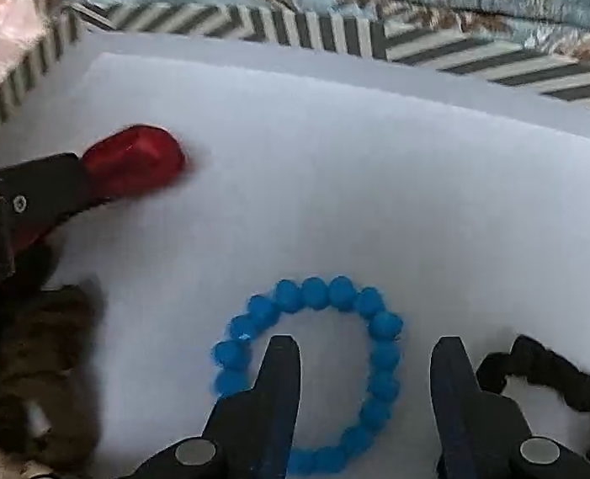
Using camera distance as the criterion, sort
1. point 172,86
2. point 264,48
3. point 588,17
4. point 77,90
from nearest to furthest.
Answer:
1. point 588,17
2. point 264,48
3. point 172,86
4. point 77,90

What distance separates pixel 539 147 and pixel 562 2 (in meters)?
0.066

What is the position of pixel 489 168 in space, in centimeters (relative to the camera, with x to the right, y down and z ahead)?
(7.0, -2.6, 17.8)

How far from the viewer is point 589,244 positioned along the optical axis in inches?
6.06

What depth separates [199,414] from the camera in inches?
6.16

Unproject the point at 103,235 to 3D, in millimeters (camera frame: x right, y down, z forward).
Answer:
(-79, -1, 203)

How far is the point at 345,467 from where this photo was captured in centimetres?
13.8

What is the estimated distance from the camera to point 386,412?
0.141m

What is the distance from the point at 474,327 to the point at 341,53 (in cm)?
12.1

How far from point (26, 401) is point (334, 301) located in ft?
0.368

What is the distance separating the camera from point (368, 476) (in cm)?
13.6

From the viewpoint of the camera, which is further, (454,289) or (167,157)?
(167,157)

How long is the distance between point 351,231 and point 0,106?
19.2cm

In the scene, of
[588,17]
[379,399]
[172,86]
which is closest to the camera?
[379,399]

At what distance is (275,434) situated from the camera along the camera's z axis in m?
0.093

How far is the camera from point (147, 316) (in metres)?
0.179

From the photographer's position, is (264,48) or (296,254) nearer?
(296,254)

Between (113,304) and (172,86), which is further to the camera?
(172,86)

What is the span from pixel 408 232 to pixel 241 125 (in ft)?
0.292

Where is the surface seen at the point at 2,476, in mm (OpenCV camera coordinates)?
(-98, 77, 138)

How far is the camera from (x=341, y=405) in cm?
14.9

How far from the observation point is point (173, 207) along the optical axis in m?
0.202

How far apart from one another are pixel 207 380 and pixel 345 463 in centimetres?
5.2
